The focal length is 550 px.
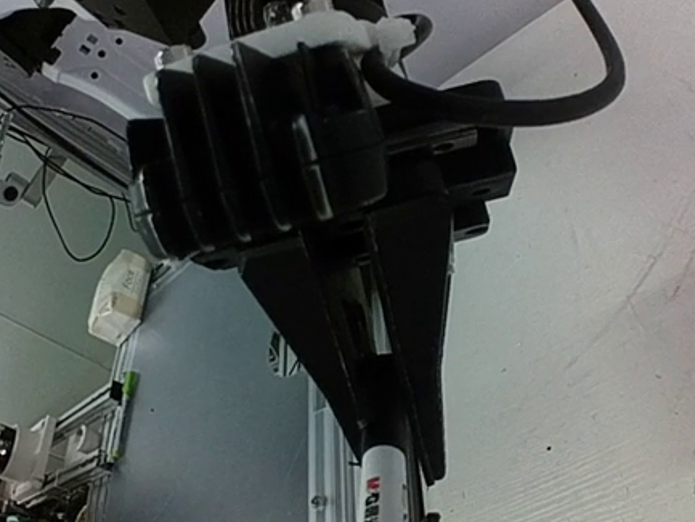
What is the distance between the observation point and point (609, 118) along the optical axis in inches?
16.53

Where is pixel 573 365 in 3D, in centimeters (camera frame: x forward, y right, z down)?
(34.1, 15.0, 6.8)

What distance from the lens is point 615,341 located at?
32.8 cm

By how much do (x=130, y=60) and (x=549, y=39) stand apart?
1.373ft

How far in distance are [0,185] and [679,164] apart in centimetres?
87.0

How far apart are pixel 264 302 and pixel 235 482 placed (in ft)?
1.44

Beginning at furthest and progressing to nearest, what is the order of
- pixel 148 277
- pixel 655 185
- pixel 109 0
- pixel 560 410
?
1. pixel 148 277
2. pixel 655 185
3. pixel 560 410
4. pixel 109 0

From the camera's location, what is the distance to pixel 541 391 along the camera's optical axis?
1.147 feet

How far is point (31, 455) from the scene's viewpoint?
2.838ft

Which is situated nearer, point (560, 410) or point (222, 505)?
point (560, 410)

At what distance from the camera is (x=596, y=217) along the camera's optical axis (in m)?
0.39

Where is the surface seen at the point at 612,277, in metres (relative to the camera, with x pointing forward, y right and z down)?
(0.352, 0.182, 0.010)

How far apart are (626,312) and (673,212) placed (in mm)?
80

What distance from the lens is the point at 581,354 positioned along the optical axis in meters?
0.34

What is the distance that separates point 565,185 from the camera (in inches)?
16.62

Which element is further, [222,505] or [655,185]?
[222,505]

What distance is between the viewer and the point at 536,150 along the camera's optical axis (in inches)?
18.31

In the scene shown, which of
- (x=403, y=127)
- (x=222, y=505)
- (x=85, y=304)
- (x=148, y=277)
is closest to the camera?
(x=403, y=127)

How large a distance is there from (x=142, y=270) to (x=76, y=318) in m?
0.92

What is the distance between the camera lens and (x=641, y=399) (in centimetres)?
29.6

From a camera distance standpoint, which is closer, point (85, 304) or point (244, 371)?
point (244, 371)

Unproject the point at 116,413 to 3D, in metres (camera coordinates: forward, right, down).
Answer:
(0.768, -0.351, 0.230)

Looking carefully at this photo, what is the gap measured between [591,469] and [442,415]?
0.21 meters
